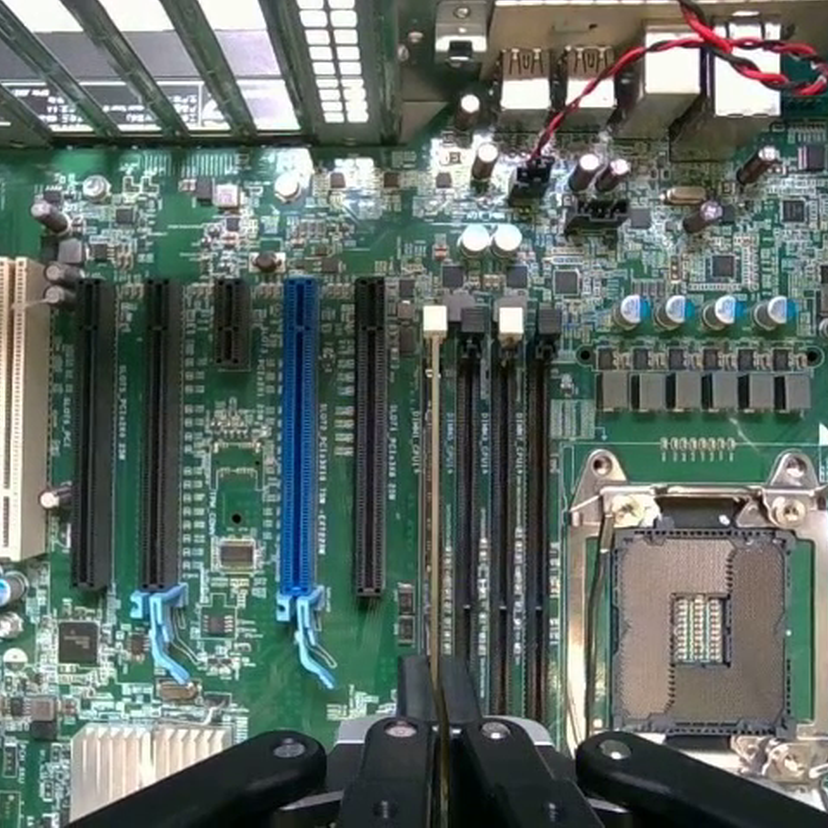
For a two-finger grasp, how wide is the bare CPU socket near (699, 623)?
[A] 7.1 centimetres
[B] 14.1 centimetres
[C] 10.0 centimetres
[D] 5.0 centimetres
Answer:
[D]
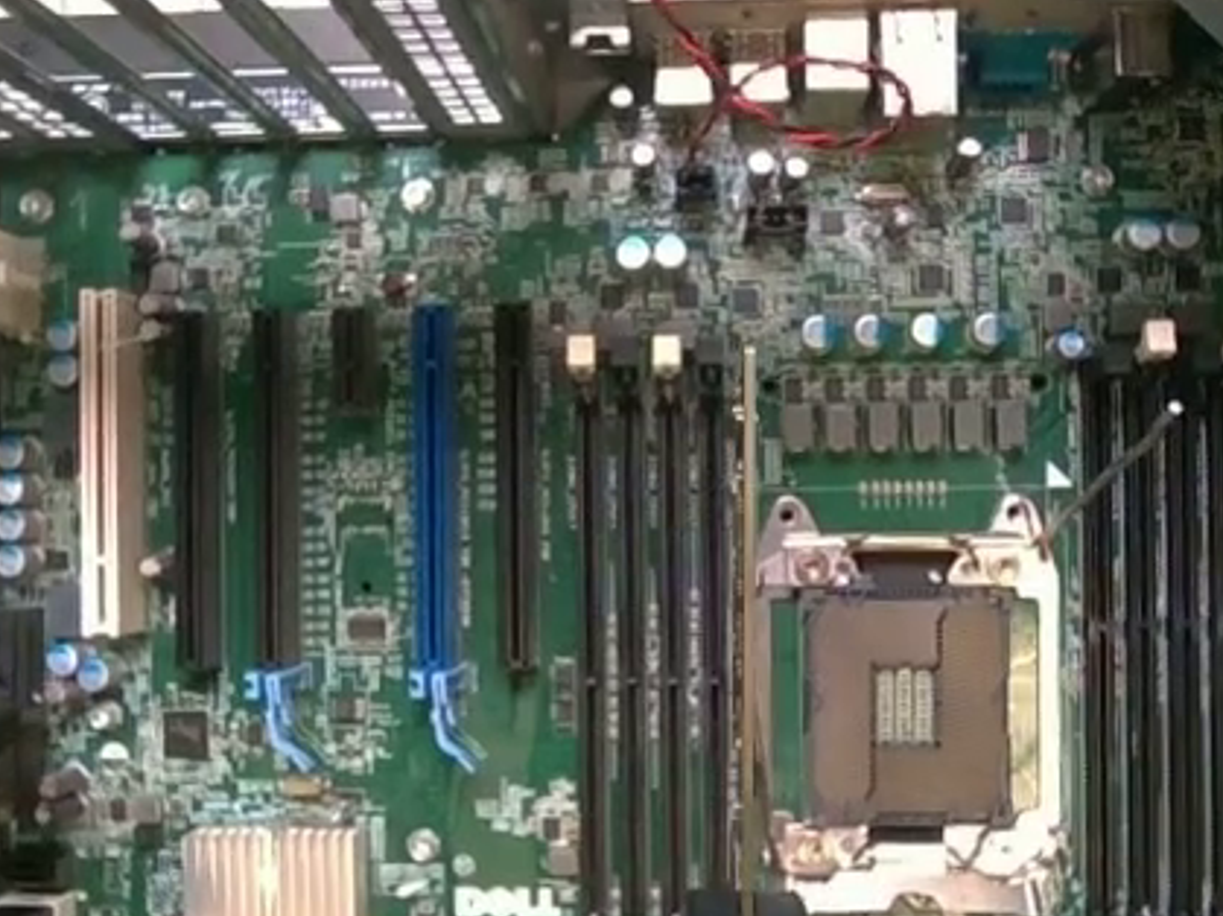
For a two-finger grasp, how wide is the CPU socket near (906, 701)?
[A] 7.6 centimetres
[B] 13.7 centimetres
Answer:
[A]
